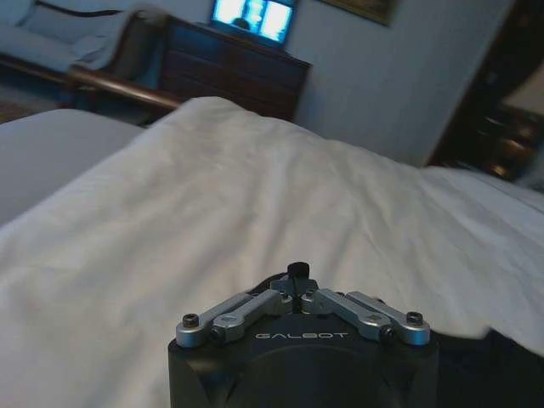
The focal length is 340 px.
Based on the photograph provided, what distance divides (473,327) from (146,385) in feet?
1.370

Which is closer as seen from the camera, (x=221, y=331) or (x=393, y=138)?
(x=221, y=331)

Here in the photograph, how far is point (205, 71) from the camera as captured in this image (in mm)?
2656

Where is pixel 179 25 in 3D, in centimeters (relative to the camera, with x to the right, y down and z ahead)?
(-70.8, -138.0, 251.1)

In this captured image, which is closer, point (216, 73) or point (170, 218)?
point (170, 218)

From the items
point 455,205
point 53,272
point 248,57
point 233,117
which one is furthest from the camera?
point 248,57

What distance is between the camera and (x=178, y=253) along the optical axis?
38.2 cm

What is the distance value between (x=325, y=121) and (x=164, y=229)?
3122mm

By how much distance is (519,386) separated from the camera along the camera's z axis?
14.51 inches

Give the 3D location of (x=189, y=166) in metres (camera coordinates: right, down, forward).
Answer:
(-0.153, -0.078, 0.614)

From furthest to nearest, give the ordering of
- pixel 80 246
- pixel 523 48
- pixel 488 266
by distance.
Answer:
pixel 523 48, pixel 488 266, pixel 80 246

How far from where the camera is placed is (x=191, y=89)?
2708mm

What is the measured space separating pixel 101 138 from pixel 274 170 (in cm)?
68.6

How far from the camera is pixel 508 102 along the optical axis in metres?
2.097

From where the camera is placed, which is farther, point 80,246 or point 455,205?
point 455,205

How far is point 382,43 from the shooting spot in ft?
9.999

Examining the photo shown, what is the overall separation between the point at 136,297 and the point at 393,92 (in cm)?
341.9

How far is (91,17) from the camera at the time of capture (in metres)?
2.801

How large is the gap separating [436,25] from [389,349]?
3.636 metres

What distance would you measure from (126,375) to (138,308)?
6.7cm

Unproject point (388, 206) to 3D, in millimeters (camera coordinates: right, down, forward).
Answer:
(276, -4, 803)

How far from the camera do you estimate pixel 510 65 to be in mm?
2967

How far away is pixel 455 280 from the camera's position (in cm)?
55.6
